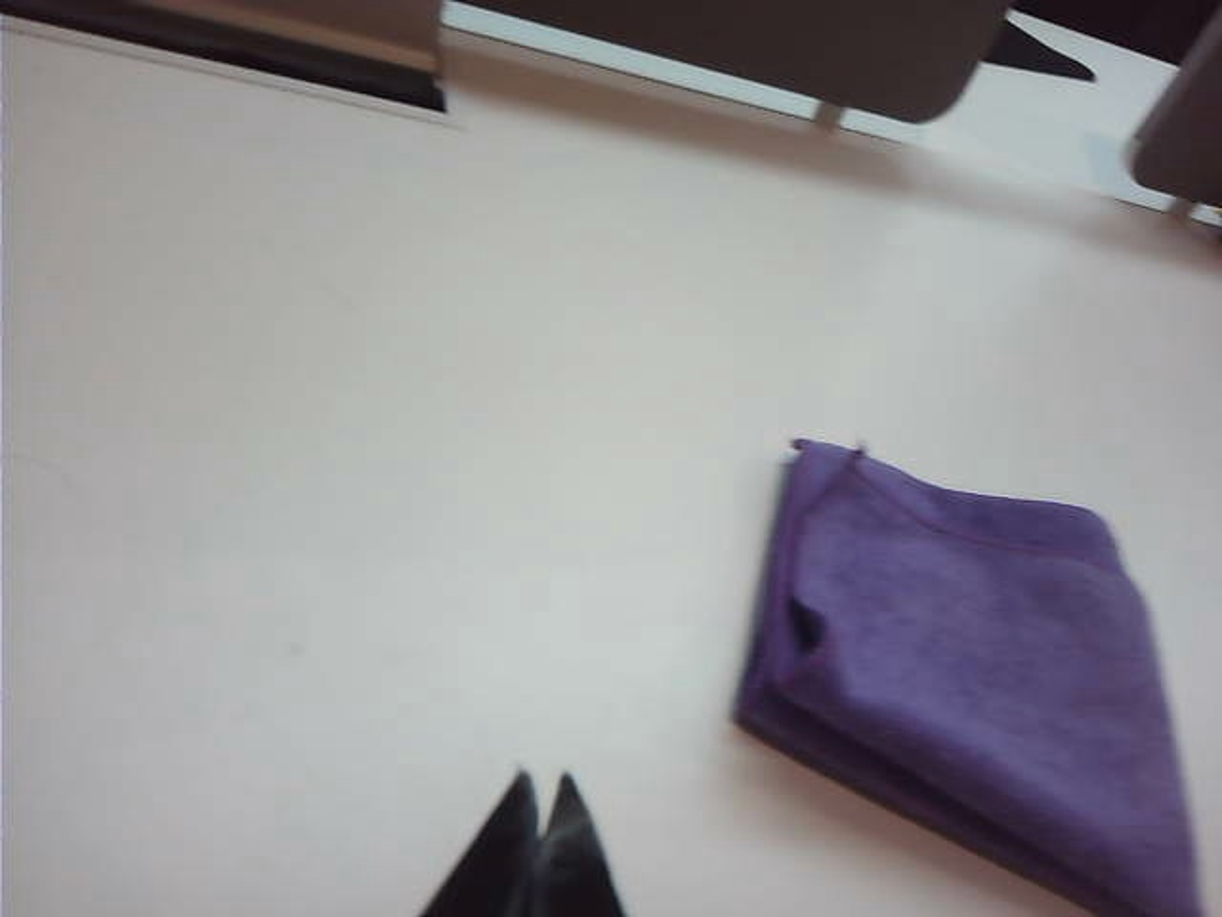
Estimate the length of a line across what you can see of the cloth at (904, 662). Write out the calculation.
Physical size ≈ 14.6 cm
Edges: (758, 625), (1170, 731)
Apparent size = √((1170 - 758)² + (731 - 625)²) = 425 px
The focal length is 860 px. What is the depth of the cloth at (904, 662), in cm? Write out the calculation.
Distance = focal length · physical size / apparent size = 860 · 14.6 / 425 = 29.5 cm
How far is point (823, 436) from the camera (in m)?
0.398
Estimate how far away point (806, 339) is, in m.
0.457
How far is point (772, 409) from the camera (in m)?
0.401
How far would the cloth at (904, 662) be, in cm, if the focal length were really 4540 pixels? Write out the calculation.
Distance = focal length · physical size / apparent size = 4540 · 14.6 / 425 = 156.0 cm
